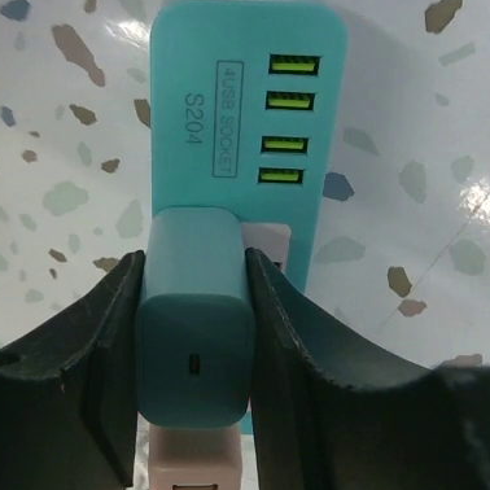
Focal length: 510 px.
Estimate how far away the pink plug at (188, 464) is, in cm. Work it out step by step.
Physical size ≈ 2.6 cm
Edge pixels: (148, 464), (241, 464)
Size in the image = 241 - 148 = 93 px
Depth = focal length × physical size / size in the image = 510 × 2.6 / 93 = 14.3 cm
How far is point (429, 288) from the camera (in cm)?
19.7
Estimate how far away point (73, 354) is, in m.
0.076
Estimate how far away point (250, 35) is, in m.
0.122
